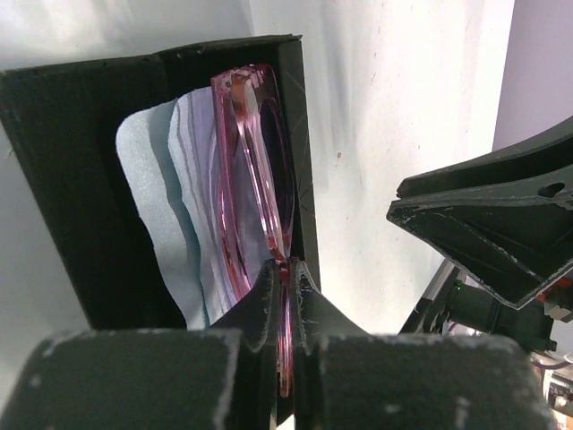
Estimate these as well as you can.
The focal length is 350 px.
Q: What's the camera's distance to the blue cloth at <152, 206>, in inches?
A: about 4.3 in
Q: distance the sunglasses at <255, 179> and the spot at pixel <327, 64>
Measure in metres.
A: about 0.095 m
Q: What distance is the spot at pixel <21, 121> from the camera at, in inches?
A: about 3.3 in
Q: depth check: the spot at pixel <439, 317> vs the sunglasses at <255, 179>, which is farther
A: the spot at pixel <439, 317>
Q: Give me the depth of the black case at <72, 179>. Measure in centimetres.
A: about 9.4 cm
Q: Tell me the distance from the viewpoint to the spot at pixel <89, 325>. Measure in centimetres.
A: about 11.0 cm
